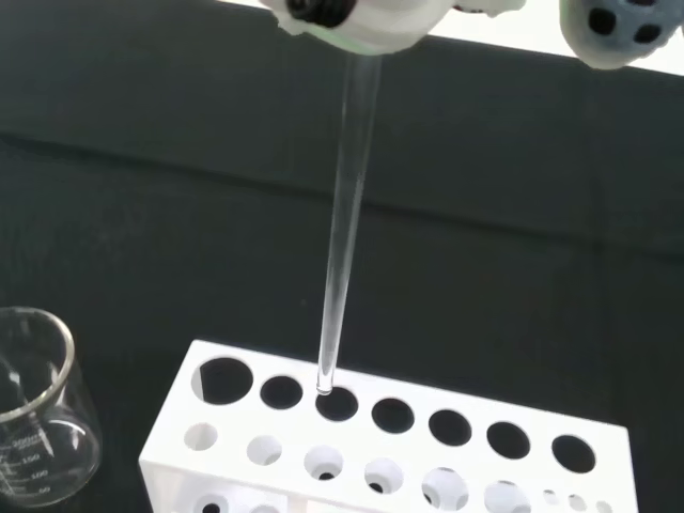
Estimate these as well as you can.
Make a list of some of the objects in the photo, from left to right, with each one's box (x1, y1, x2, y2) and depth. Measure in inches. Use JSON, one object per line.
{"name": "clear glass beaker", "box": [0, 307, 102, 508], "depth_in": 13.0}
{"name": "white test tube rack", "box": [140, 341, 638, 513], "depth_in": 12.5}

